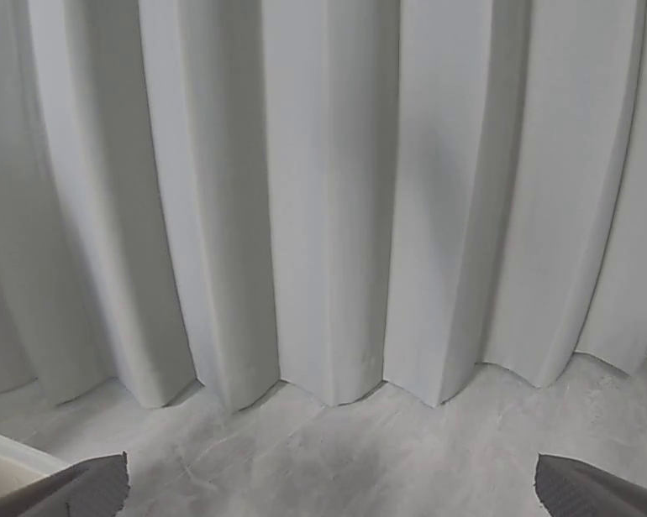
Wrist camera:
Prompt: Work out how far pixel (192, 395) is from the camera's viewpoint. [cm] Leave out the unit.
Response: 89.9

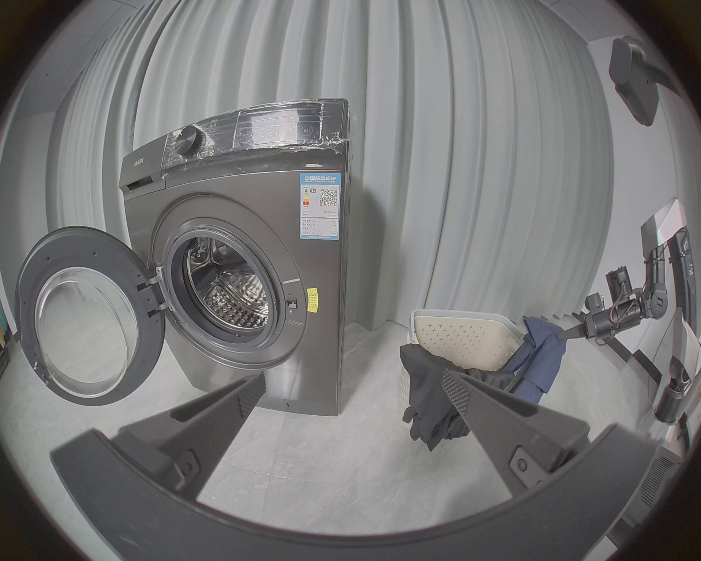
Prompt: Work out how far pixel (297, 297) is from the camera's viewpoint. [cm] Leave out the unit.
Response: 37.1

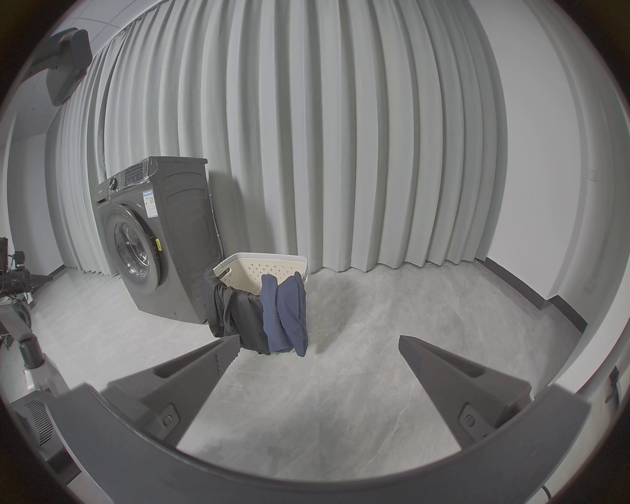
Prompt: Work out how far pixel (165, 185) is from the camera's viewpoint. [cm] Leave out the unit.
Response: 53.6

